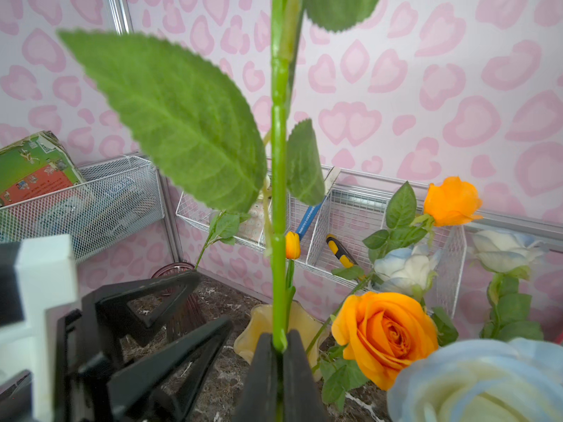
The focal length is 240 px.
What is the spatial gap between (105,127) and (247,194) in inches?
29.98

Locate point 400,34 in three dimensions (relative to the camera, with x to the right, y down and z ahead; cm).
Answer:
(19.2, -26.8, 39.0)

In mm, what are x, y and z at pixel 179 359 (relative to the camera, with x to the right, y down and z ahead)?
(-65, 88, 147)

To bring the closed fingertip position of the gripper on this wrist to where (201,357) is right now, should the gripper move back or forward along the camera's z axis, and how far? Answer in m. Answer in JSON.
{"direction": "forward", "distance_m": 0.072}

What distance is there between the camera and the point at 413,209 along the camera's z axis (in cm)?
32.1

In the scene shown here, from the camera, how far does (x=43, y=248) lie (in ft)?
0.380

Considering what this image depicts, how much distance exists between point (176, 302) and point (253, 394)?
0.192 m

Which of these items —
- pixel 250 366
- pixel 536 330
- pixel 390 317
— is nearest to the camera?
pixel 250 366

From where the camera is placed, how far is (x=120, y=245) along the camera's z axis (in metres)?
0.734

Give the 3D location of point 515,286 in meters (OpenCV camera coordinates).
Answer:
(0.301, 0.090, 0.313)

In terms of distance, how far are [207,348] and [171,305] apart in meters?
0.075

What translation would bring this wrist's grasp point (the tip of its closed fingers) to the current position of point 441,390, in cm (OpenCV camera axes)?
(8.3, 3.4, 2.7)

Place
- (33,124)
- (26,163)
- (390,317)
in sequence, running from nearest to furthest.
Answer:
(390,317)
(26,163)
(33,124)

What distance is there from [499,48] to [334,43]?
24.2 centimetres

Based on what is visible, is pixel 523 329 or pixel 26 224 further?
pixel 26 224

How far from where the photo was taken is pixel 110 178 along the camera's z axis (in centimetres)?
56.0

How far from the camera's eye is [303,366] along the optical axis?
7.4 centimetres

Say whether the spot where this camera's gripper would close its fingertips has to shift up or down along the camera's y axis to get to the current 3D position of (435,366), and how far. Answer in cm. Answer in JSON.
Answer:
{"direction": "down", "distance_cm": 2.4}

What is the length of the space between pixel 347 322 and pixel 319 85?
425 millimetres

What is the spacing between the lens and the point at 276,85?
0.200 ft

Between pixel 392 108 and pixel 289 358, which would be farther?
pixel 392 108

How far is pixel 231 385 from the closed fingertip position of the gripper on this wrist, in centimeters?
54.9

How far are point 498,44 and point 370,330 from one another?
1.376ft

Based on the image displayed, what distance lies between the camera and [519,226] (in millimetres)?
382

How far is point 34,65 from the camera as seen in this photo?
489 millimetres

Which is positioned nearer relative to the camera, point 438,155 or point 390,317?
point 390,317

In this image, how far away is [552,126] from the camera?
352 millimetres
